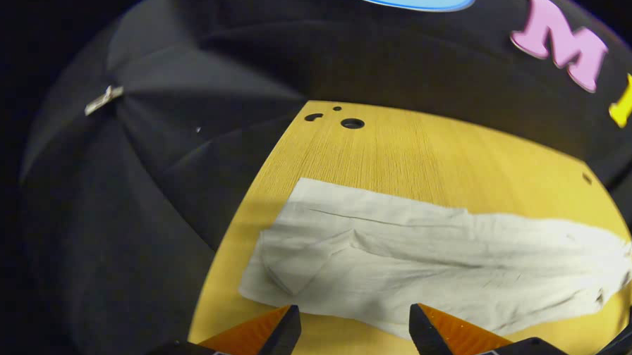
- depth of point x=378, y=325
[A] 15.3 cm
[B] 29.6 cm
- A
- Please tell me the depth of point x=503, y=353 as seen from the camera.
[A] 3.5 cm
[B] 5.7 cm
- A
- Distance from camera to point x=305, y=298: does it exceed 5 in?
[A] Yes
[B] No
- A
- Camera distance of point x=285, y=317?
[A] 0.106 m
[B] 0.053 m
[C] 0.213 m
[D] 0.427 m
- A
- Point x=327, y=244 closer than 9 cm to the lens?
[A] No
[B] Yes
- A
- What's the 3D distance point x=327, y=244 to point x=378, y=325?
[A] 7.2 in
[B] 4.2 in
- B
